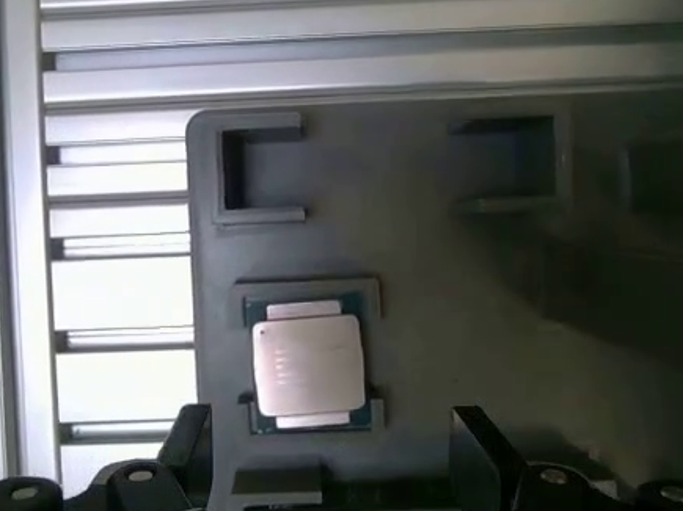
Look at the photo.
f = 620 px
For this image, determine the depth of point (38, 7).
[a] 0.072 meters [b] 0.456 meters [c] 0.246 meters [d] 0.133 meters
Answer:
c
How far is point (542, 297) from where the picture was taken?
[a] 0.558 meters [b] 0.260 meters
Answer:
b
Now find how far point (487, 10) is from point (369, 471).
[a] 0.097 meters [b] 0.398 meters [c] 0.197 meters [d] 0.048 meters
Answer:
c
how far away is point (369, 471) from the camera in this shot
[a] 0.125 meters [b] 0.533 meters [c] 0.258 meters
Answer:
c
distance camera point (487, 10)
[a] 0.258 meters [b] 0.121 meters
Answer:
a
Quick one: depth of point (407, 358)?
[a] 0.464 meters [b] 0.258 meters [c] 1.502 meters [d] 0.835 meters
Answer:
b
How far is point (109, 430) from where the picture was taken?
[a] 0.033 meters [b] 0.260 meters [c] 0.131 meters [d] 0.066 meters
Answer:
b
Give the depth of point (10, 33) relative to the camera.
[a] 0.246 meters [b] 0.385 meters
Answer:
a
